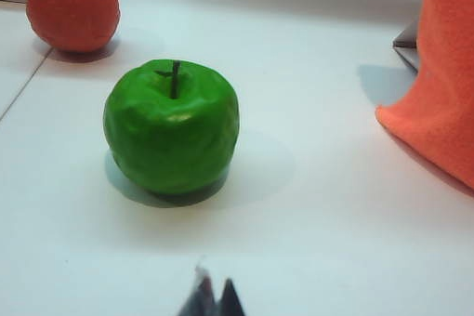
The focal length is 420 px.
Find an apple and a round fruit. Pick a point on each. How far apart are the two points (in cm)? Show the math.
Apple: at (171, 129), depth ≈ 22.3 cm
Round fruit: at (72, 8), depth ≈ 34.1 cm
Difference across the image ≈ 14.1 cm
Depth difference = 34.1 - 22.3 = 11.8 cm
Straight-line distance = √(difference across the image² + depth difference²) = √(14.1² + 11.8²) = 18.4 cm
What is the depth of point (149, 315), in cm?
20.7
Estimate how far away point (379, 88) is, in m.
0.402
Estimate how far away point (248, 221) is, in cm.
25.9
